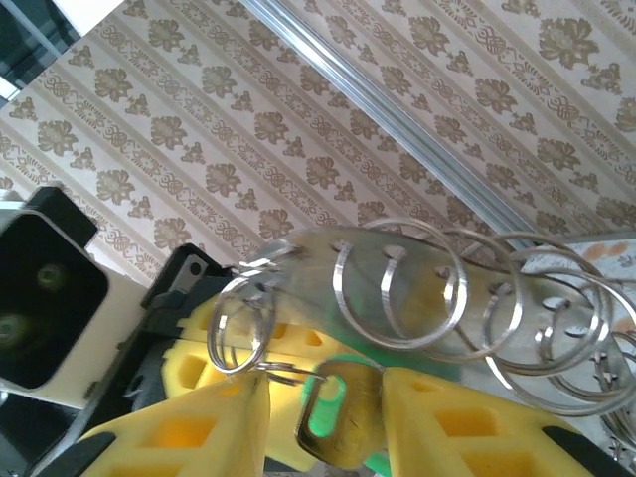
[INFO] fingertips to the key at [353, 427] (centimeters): 1.4
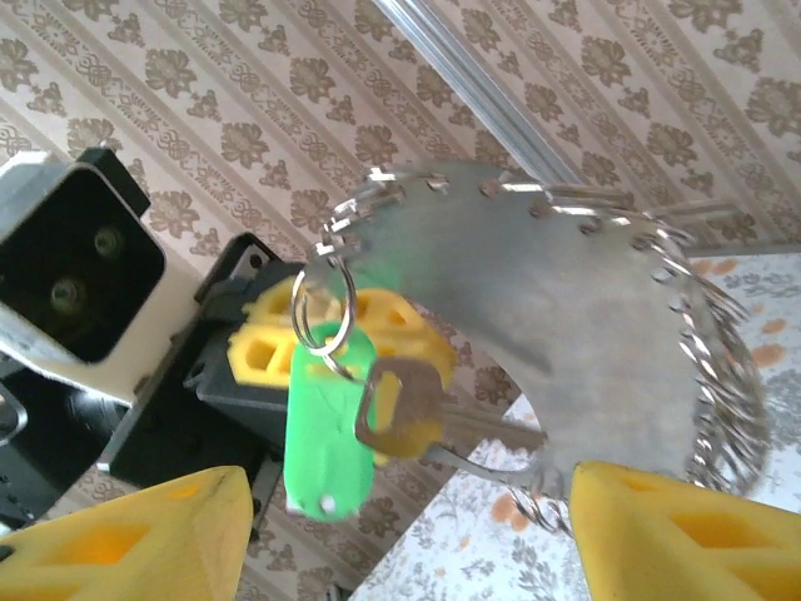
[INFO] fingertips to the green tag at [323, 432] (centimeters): 3.5
